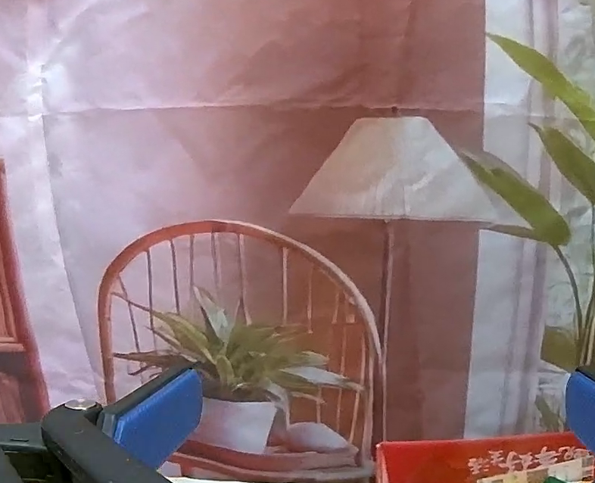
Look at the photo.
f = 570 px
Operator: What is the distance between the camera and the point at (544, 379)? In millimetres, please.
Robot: 672 millimetres.
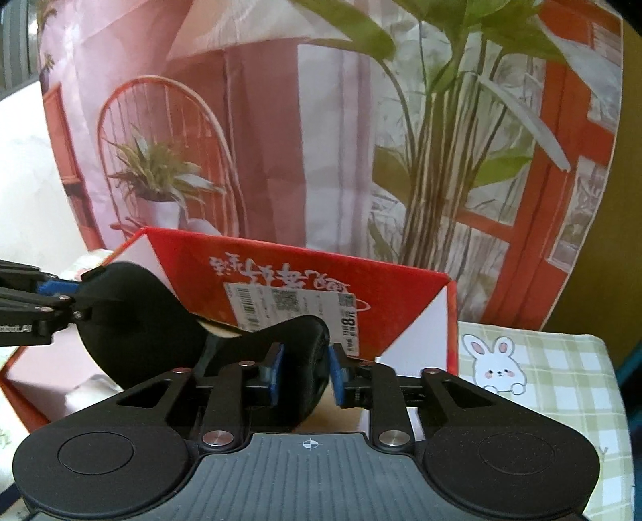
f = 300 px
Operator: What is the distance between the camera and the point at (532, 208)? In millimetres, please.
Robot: 273 millimetres.
